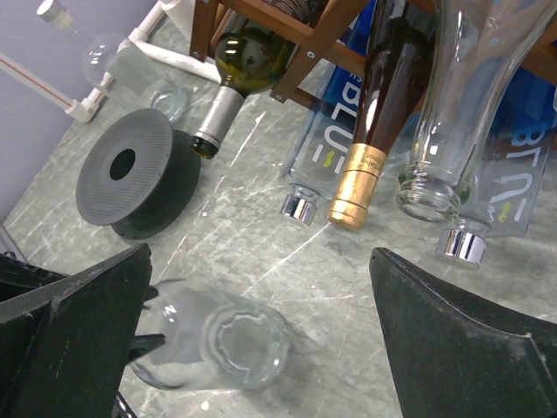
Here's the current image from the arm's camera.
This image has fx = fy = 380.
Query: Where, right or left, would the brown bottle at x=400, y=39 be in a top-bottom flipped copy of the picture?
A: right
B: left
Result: A
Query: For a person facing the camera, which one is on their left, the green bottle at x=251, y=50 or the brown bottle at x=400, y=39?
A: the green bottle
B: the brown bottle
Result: B
